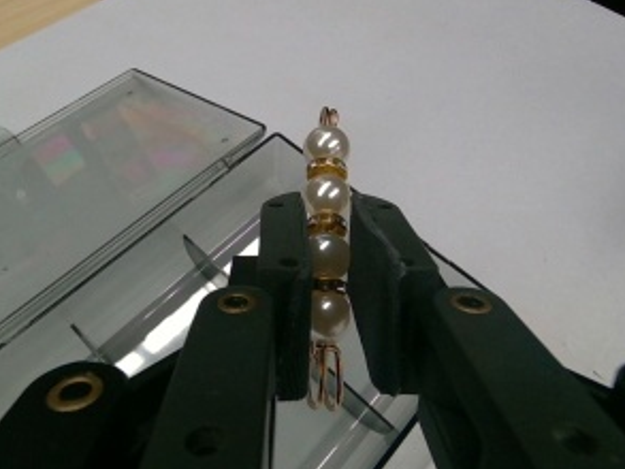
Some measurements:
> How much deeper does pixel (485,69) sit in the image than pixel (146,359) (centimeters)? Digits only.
12.0
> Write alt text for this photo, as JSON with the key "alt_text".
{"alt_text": "A black robotic gripper holds a pearl-beaded accessory with gold-toned accents above a clear divided plastic box on a white surface."}
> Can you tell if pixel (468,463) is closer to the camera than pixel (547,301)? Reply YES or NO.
YES.
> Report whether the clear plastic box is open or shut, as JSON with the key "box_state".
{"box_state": "open"}
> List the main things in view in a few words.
black gripper, pearl-beaded accessory, clear plastic box, white surface
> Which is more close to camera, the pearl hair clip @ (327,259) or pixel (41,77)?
pearl hair clip @ (327,259)
